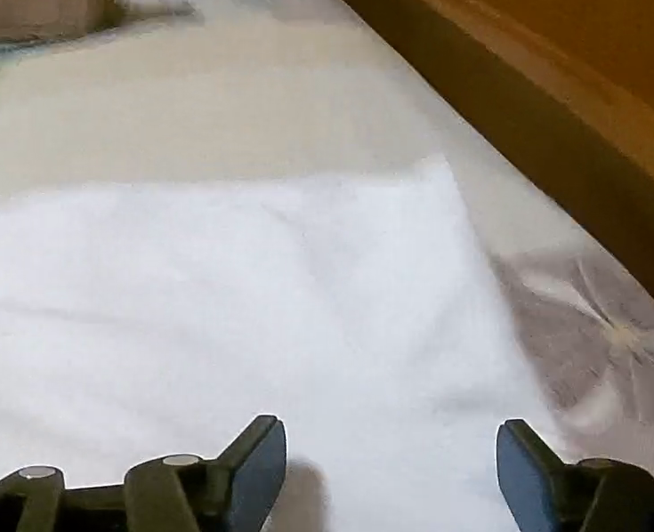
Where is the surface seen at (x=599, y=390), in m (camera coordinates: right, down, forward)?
(0.087, 0.040, 0.197)

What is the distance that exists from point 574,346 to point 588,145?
127 mm

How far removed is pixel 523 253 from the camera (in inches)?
10.30

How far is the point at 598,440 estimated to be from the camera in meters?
0.174

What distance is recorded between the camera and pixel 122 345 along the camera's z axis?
0.196m

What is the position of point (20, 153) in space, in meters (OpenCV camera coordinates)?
(-0.177, -0.065, 0.350)

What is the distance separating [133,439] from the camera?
0.166 metres

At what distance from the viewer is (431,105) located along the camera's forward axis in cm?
39.4

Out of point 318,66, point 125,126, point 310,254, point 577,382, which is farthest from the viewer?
point 318,66

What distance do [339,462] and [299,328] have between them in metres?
0.050

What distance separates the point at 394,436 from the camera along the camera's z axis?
0.549ft

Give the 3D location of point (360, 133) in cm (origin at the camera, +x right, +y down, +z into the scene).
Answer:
(1.8, -7.2, 35.6)

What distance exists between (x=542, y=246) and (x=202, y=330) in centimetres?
14.7

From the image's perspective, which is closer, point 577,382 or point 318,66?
point 577,382

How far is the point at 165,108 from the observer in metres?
0.393

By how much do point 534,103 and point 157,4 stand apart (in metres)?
0.424

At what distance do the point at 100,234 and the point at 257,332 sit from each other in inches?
3.06

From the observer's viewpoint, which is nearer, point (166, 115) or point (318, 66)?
point (166, 115)

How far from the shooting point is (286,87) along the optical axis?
41.8cm

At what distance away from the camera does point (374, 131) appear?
359 mm

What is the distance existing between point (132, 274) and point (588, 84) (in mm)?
218

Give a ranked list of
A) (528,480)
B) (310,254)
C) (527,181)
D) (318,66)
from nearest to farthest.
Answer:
1. (528,480)
2. (310,254)
3. (527,181)
4. (318,66)

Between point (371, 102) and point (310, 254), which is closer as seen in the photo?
point (310, 254)
